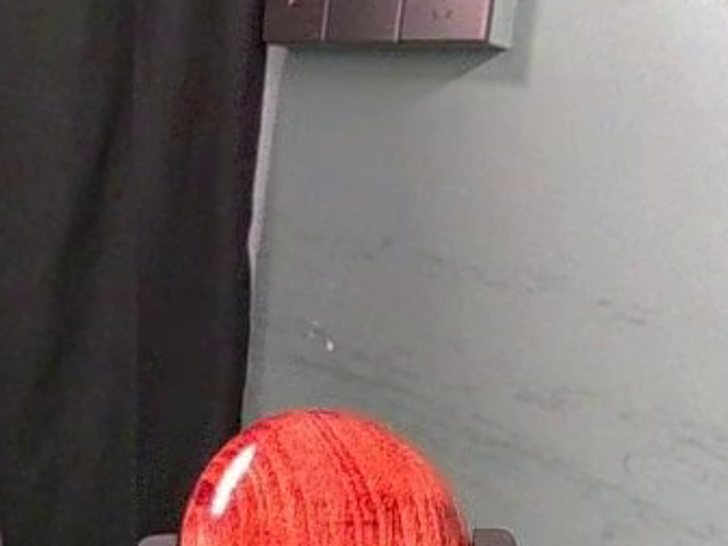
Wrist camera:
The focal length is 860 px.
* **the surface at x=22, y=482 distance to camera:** 0.868m
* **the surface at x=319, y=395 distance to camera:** 0.883m
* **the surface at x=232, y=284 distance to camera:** 0.903m
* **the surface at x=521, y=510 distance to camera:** 0.739m
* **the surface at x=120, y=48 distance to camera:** 0.816m
